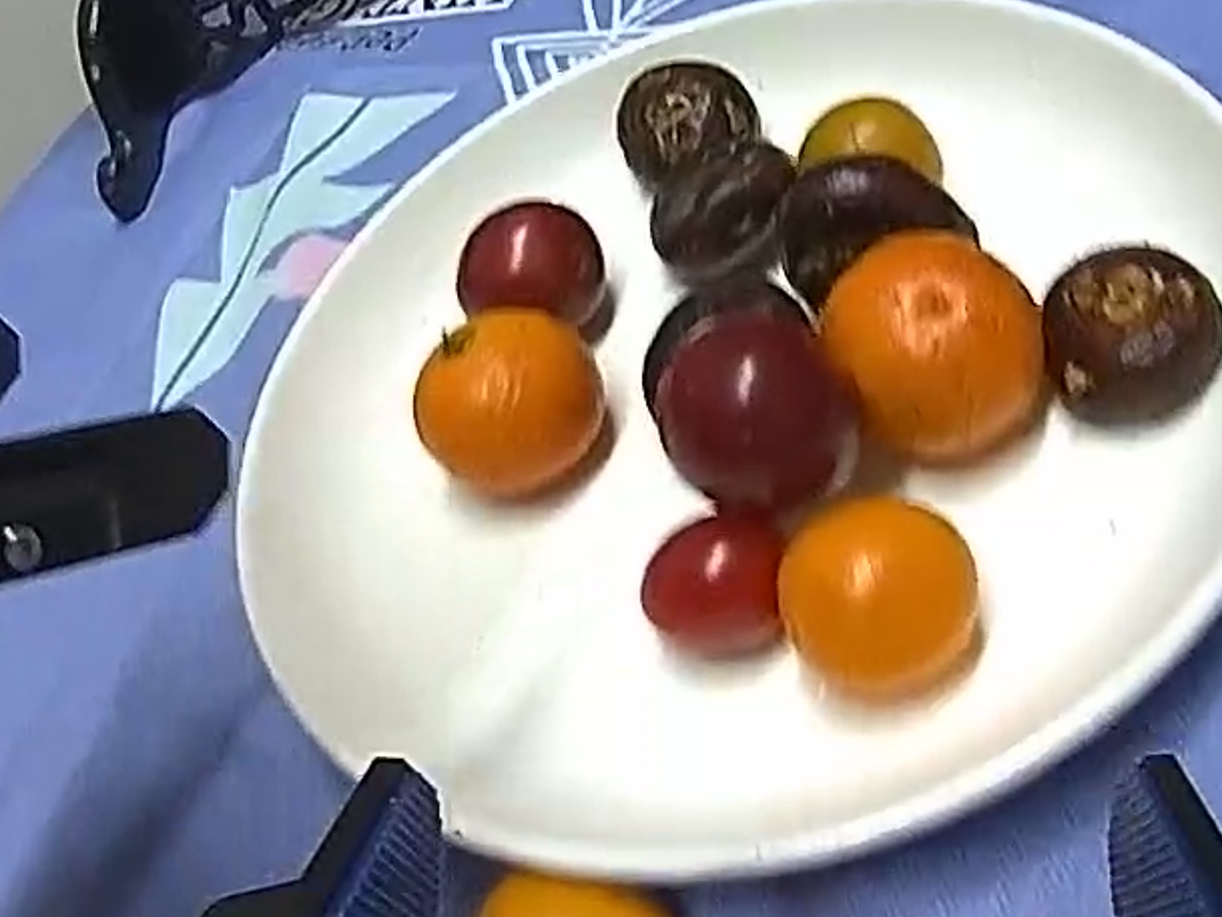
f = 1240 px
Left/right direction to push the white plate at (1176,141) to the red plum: left.
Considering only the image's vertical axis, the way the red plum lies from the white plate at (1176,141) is down.
